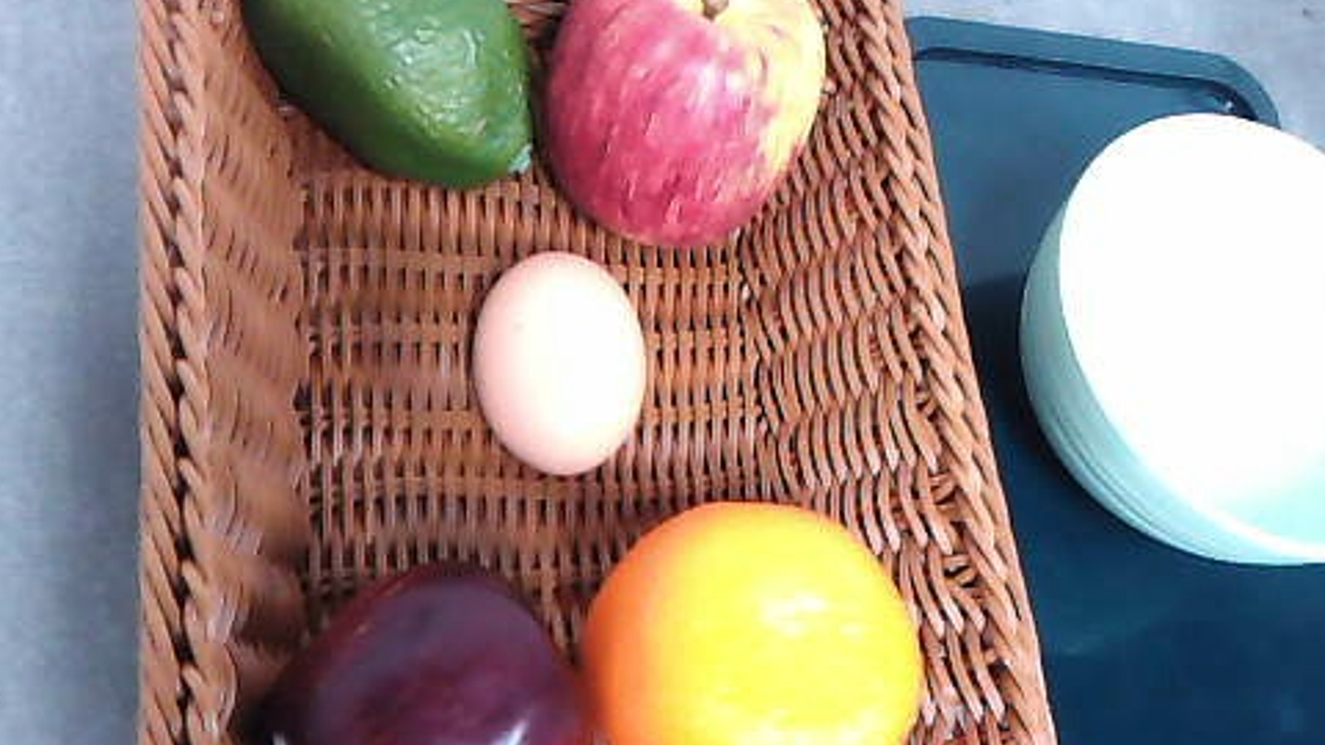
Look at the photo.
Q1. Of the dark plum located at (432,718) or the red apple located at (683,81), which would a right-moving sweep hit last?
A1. the red apple

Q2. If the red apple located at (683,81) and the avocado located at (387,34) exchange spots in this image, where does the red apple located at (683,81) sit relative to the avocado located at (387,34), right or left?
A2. left

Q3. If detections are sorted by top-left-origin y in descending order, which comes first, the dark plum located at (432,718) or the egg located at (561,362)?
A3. the dark plum

